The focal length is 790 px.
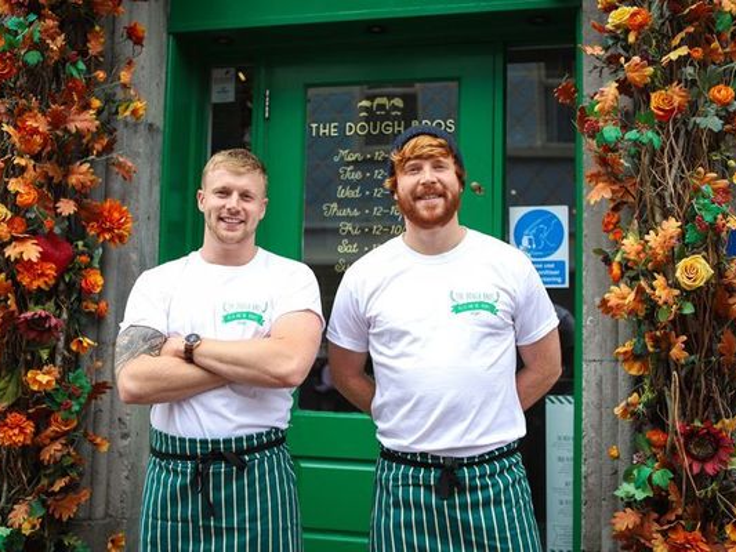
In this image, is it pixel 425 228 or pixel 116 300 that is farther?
pixel 116 300

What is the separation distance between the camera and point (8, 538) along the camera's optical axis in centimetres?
304

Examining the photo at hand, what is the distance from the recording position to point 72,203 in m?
3.13

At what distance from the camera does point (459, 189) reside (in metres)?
2.41

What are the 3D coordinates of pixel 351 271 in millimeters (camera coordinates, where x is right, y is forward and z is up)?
(-53, 2543, 15)

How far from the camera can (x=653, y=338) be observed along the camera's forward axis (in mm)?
2589

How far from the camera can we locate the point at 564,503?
3.30 metres

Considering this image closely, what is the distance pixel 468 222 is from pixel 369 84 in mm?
800

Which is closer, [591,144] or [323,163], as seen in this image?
[591,144]

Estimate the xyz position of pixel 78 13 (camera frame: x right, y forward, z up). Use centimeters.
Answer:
(-123, 335, 111)

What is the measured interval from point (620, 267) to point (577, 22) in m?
1.10

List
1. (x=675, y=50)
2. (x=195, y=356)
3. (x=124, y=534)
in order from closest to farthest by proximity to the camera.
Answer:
(x=195, y=356)
(x=675, y=50)
(x=124, y=534)

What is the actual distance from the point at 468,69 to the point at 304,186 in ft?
2.97

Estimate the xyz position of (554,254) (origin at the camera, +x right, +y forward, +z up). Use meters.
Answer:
(0.80, 3.41, 0.09)

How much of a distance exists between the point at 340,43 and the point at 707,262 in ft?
6.29

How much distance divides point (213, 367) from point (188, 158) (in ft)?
5.74

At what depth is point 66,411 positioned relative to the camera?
313 centimetres

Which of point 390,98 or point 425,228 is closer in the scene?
point 425,228

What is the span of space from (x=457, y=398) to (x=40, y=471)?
1.87 m

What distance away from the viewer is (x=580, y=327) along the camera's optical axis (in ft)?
9.88

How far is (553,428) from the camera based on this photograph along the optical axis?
3337mm

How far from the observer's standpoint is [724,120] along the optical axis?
2.69 m

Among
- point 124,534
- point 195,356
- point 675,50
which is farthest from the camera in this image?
point 124,534
